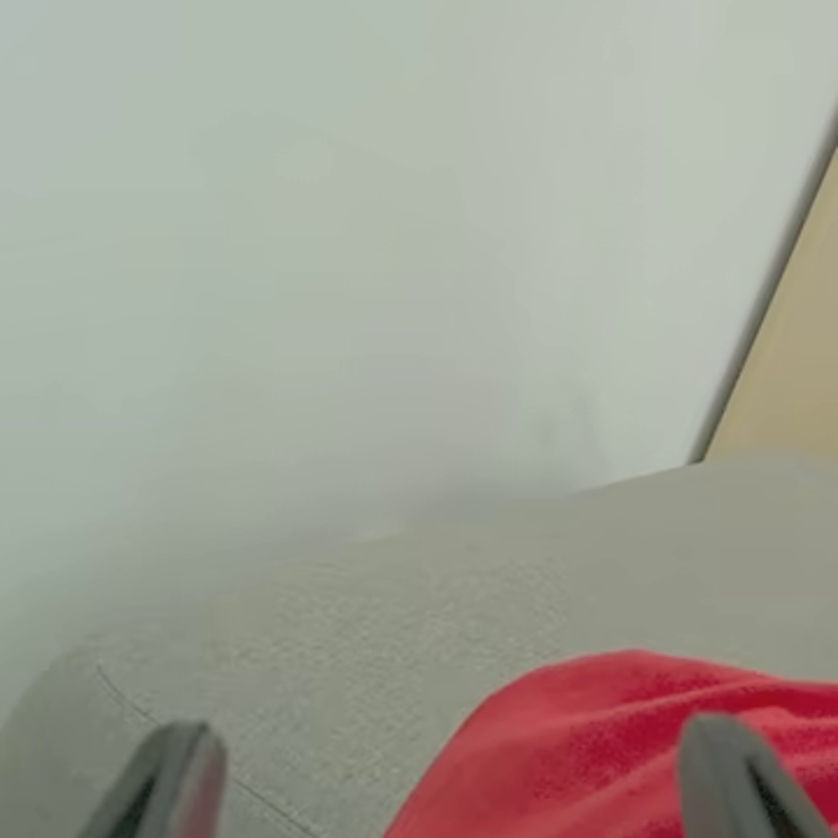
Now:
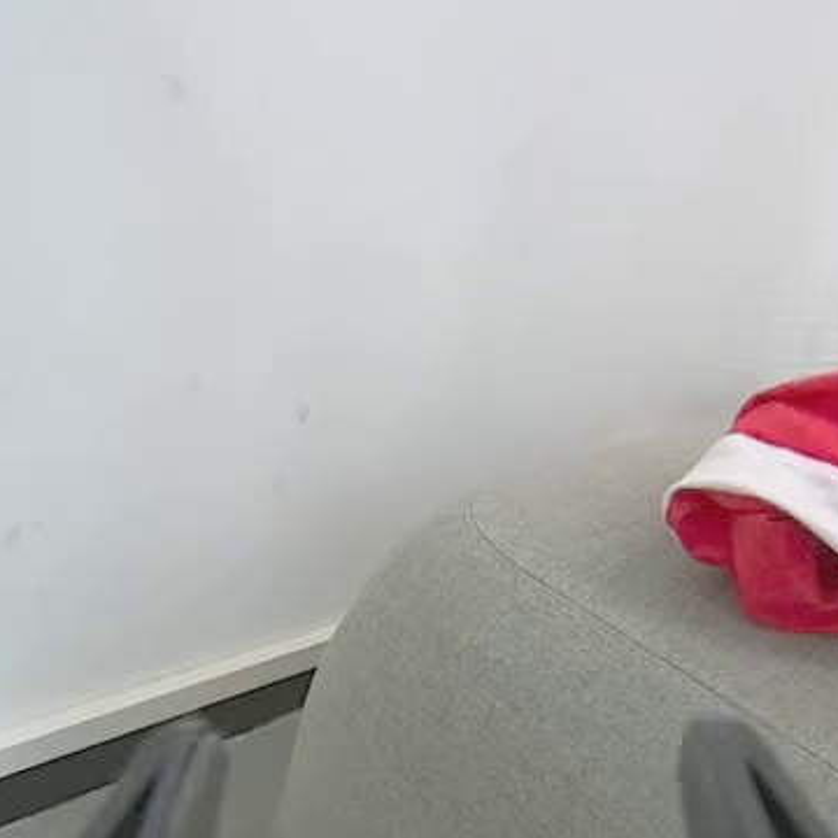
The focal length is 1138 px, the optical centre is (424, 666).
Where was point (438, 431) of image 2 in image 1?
[146, 541]
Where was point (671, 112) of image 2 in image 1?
[357, 242]
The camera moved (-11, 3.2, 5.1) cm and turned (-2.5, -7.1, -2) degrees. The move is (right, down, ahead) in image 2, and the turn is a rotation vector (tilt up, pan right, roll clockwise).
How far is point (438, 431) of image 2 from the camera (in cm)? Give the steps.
Same point in image 1: (146, 541)
Lens distortion: small
Corrected for the turn = (146, 541) rotated by (2.5, 7.1, 2) degrees = (296, 487)
Disparity in x = 296 − 438 = -142 px
Pixels from centre = 296 − 424 = -128 px
Depth = (focal length × move right − pixels from centre × move ahead) ÷ disparity = (1138 × (-11) − (-128) × 5.1) ÷ (-142) = (-12518 − (-652.8)) ÷ (-142) = -11865.2 ÷ (-142) = 83.6 cm
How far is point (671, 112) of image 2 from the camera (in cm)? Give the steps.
Same point in image 1: (357, 242)
Lens distortion: small
Corrected for the turn = (357, 242) rotated by (2.5, 7.1, 2) degrees = (514, 184)
Disparity in x = 514 − 671 = -157 px
Pixels from centre = 514 − 424 = 90 px
Depth = (focal length × move right − pixels from centre × move ahead) ÷ disparity = (1138 × (-11) − 90 × 5.1) ÷ (-157) = (-12518 − 459) ÷ (-157) = -12977 ÷ (-157) = 82.7 cm
